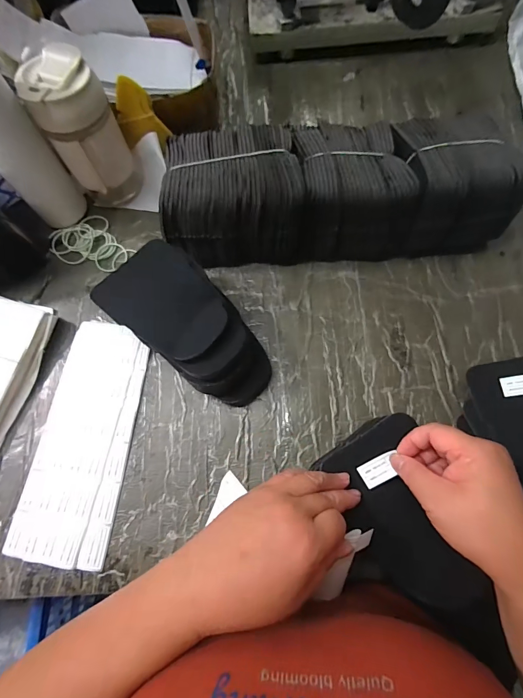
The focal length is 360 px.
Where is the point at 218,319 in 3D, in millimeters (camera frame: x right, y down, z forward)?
(-44, -30, 372)

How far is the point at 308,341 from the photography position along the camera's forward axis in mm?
440

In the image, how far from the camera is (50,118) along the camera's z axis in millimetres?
390

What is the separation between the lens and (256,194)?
1.270ft

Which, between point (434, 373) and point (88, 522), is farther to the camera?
point (434, 373)

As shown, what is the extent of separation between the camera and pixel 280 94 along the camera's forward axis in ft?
1.889

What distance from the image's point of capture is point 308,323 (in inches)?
17.59

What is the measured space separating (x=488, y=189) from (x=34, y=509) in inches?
22.99

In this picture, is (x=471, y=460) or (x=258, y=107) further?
(x=258, y=107)

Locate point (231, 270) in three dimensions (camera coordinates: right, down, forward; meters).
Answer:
(-0.039, -0.102, 0.478)

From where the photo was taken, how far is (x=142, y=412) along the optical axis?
420 millimetres

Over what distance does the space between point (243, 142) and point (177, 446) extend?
0.355m

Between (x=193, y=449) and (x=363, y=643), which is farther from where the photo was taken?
(x=193, y=449)

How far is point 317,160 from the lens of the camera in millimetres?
400

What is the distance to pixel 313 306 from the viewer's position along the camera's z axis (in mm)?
454

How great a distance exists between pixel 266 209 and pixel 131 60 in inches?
11.36

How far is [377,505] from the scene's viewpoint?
35.5cm

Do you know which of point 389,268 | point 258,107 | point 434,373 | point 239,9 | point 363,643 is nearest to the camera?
point 363,643

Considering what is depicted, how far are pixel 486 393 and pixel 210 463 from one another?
30.4 centimetres

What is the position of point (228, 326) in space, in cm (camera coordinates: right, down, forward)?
(-3.3, -2.3, 36.6)

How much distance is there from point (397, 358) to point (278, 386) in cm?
14.4

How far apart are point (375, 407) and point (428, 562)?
15.6 centimetres

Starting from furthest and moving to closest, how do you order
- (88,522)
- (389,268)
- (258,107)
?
(258,107) > (389,268) > (88,522)
